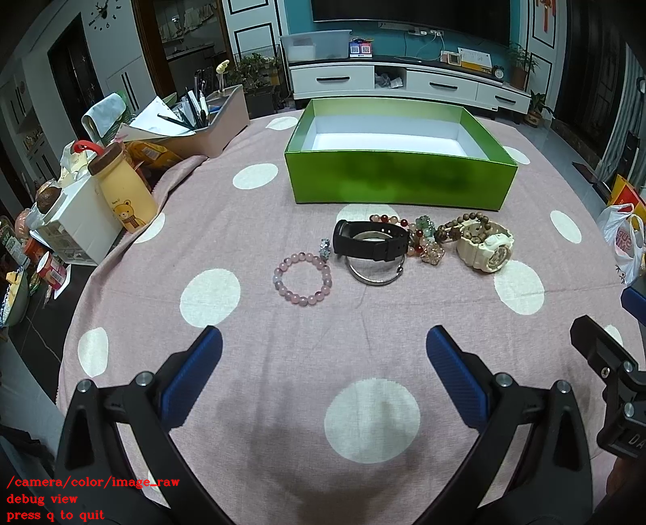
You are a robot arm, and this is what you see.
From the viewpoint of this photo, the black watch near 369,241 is 214 mm away.
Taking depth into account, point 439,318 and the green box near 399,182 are 154 mm apart.
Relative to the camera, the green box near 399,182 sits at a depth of 263 mm.
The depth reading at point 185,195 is 355 mm.
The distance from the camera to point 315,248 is 261 mm.
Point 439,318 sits 199 mm from the camera.
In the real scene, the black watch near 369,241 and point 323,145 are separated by 255 mm, point to point.
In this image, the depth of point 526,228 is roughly 250 mm.
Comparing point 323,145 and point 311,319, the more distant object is point 323,145.
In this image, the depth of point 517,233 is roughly 246 mm.
